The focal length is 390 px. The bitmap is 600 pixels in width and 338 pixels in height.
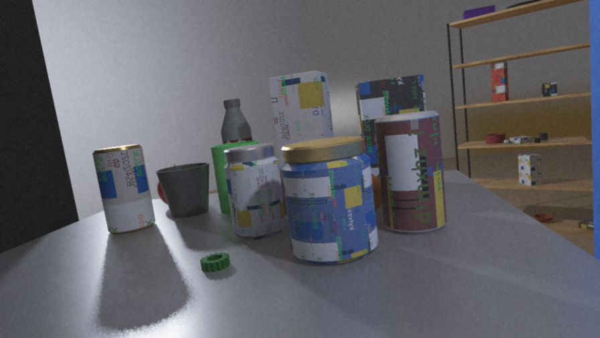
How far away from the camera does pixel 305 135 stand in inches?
21.74

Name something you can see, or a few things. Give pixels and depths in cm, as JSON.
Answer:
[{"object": "jar", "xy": [329, 200], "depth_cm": 33.2}, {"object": "cup", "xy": [185, 189], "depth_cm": 58.8}, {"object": "can", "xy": [411, 172], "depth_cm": 38.4}]

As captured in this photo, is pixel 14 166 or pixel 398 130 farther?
pixel 14 166

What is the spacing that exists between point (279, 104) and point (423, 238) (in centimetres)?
28.0

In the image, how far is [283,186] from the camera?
363 mm

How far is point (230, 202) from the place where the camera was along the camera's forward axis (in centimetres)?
45.1

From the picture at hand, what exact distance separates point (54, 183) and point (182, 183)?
0.385 m

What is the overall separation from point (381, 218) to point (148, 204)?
0.335 m

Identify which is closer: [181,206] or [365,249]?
[365,249]

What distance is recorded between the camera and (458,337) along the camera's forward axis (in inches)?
8.70

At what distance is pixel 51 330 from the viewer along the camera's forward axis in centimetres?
29.2

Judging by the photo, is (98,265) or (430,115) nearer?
(430,115)

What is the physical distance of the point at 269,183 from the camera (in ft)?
1.442

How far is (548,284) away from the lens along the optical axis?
10.47 inches

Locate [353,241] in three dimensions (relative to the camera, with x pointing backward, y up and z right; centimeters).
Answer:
(-34.0, -6.3, 4.7)

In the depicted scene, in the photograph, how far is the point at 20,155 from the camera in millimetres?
718

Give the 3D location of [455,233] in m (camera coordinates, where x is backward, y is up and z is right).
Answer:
(-0.387, -0.064, 0.155)

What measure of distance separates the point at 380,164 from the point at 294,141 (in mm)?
180
